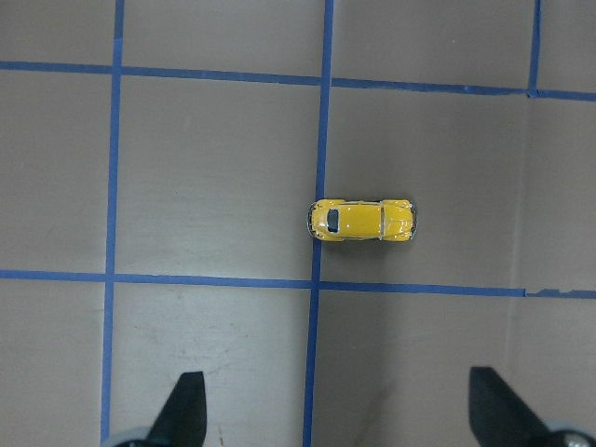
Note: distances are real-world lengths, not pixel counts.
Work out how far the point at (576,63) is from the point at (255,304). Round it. approx. 48 cm
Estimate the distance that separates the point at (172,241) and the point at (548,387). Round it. approx. 49 cm
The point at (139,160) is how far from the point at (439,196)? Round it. approx. 35 cm
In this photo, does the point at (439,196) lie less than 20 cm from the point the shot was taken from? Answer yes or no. no
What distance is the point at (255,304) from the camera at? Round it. approx. 51 cm
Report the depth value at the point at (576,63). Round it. approx. 51 cm
